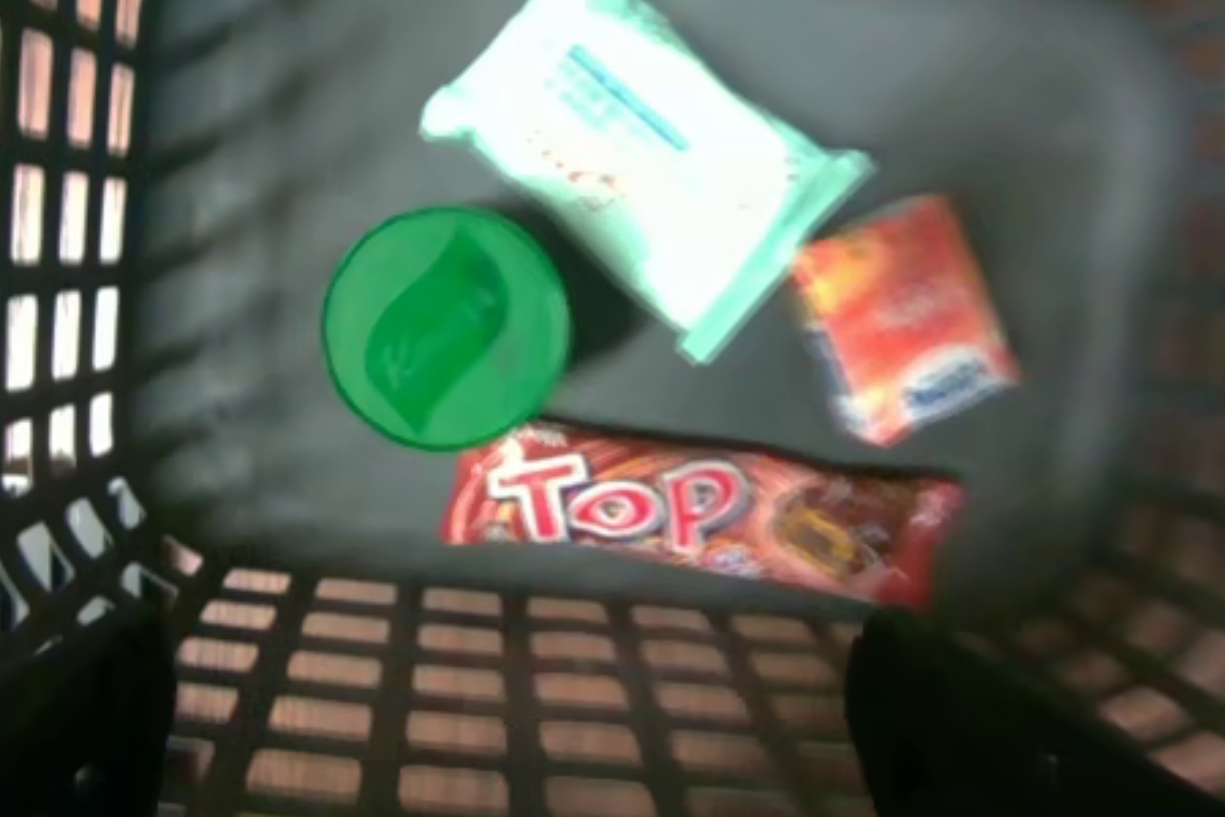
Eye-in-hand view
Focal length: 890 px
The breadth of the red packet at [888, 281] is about 5.9 cm.
